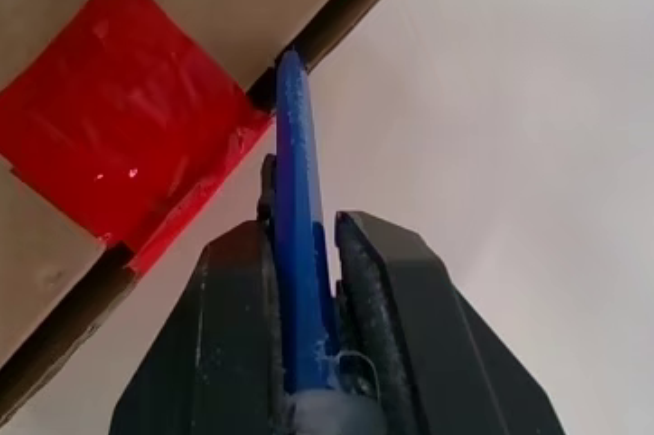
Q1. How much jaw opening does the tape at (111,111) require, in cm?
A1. 3.8 centimeters.

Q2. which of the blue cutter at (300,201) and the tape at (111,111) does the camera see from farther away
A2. The tape.

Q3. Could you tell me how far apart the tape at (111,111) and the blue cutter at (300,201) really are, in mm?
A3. 51 millimeters.

